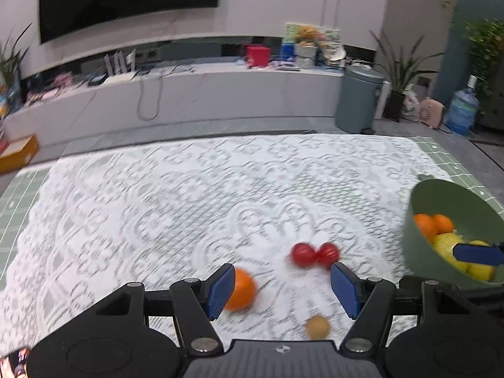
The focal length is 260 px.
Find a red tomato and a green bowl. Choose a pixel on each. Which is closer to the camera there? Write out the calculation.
Red tomato: pixel (303, 256), depth ≈ 30.7 cm
Green bowl: pixel (475, 219), depth ≈ 35.0 cm
Depths: 30.7 < 35.0
Answer: red tomato
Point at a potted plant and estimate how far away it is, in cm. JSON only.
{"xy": [401, 70], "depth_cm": 164.9}
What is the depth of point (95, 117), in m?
1.229
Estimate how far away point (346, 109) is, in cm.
152.2
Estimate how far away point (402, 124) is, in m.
1.856
